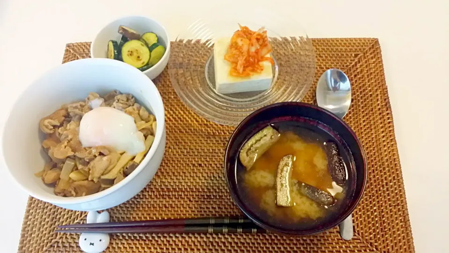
Could you tell me the width of the wooden chopstick at (169,226) (cm)?
Around 1.0 cm.

Could you tell me the width of the dark lacquer soup bowl at (310,123) (cm)?
Around 11.6 cm.

Could you tell me the width of the white ceramic bowl at (141,29) (cm)?
Around 7.7 cm.

what is distance of the silver spoon at (337,106) to the camera
In cm, please.
Around 42.9 cm.

how big is the clear glass plate at (202,66) lengthwise
In cm, please.
Around 15.1 cm.

What's the distance from my viewpoint to the clear glass plate at (202,66) (cm)?
Around 46.2 cm.

Tell me how far into the scene the dark lacquer soup bowl at (310,123) sits, measured from the camera. In cm, please.
Around 37.8 cm.

